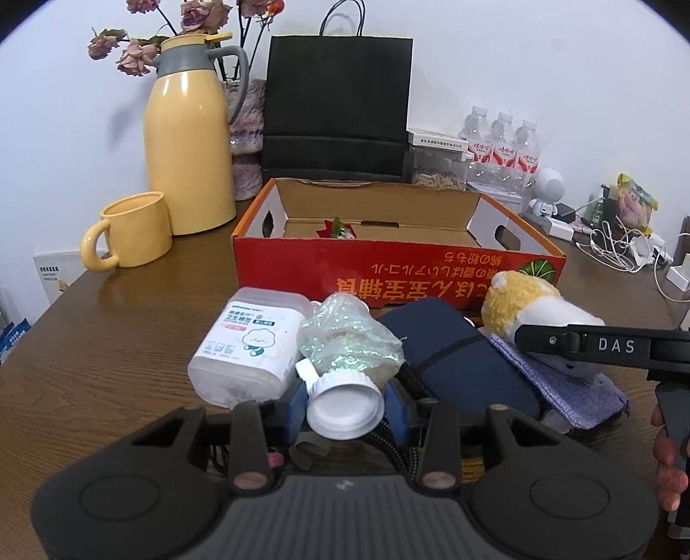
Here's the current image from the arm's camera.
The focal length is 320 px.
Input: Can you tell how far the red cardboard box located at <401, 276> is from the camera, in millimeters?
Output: Roughly 275 millimeters
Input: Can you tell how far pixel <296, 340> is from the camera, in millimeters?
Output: Roughly 199 millimeters
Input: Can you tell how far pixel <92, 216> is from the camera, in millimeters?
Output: Roughly 668 millimeters
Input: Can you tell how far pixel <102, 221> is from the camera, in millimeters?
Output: Roughly 299 millimeters
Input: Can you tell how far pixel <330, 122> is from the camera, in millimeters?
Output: Roughly 486 millimeters
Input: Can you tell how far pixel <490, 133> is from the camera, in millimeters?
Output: Roughly 552 millimeters
